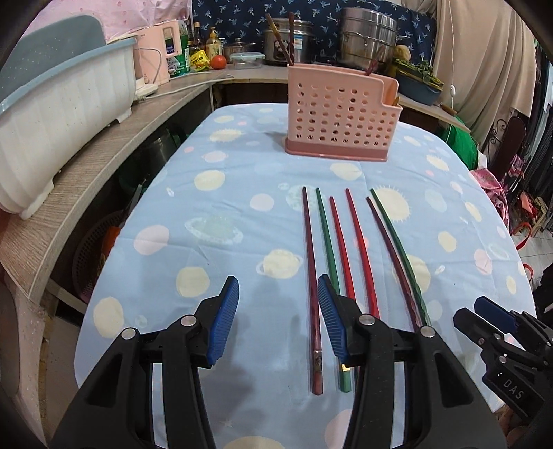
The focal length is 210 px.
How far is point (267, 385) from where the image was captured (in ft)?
0.444

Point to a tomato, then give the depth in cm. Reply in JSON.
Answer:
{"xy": [218, 62], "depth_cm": 74.0}

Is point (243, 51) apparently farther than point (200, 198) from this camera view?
Yes

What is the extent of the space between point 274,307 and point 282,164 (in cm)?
21.5

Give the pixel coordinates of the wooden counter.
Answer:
[86, 173]

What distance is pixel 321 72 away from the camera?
230 millimetres

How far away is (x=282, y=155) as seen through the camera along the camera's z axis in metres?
0.335

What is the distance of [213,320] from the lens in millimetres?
80

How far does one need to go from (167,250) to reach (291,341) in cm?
16.2

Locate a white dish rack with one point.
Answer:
(59,121)

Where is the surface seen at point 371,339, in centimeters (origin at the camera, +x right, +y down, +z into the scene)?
(3.4, 4.2, 6.4)

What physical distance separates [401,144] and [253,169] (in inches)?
13.45

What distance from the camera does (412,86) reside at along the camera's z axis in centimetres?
62.3

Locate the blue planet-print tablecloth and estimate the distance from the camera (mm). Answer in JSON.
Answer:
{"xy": [214, 207], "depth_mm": 257}

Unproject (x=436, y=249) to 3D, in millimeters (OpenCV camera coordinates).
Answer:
(208, 33, 219)

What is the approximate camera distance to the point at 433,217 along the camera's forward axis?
25.3cm

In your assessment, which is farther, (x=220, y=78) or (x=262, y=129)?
(x=220, y=78)

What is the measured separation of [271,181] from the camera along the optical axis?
0.954 feet

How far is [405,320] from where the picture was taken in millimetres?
167

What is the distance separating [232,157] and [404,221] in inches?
10.91

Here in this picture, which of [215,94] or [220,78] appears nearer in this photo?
[220,78]

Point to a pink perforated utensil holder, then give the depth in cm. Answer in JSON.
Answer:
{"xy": [340, 114], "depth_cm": 27.8}
